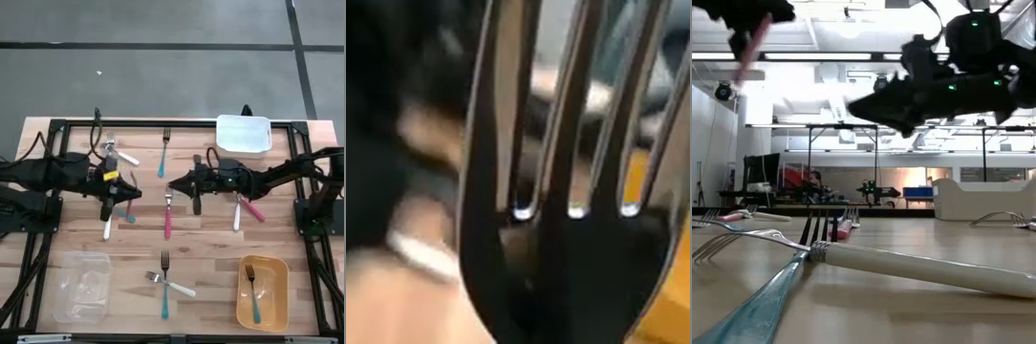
which nearer the spot at pixel <371, 207> vs the spot at pixel <429, 287>:
the spot at pixel <371, 207>
which nearer the spot at pixel <379, 180> vs the spot at pixel <388, 318>:
the spot at pixel <379, 180>
which nearer the spot at pixel <567, 320> vs the spot at pixel <689, 339>:
the spot at pixel <567, 320>
the spot at pixel <452, 326> depth from viewpoint:
17.8 in
true distance the spot at pixel <371, 207> to the spot at pixel <452, 326>:
8.7 in
distance from the spot at pixel <567, 320> to the spot at pixel <689, 339>:
17.8 in
the spot at pixel <379, 180>–the spot at pixel <429, 287> distance:
9.4 in
